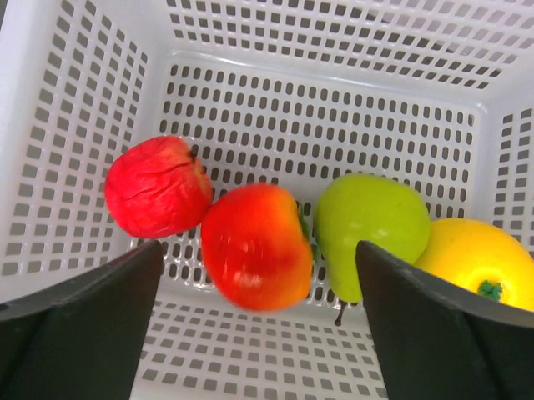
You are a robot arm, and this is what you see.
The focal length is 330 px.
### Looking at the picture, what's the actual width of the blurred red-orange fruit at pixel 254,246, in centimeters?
6.2 cm.

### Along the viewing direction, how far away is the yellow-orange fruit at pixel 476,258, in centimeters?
18.6 cm.

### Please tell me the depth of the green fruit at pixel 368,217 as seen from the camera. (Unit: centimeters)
19.1 cm.

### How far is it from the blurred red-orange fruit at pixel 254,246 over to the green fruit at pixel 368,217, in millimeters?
69 mm.

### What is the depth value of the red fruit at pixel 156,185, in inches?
7.6 in.

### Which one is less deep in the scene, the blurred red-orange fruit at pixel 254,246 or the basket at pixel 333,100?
The blurred red-orange fruit.

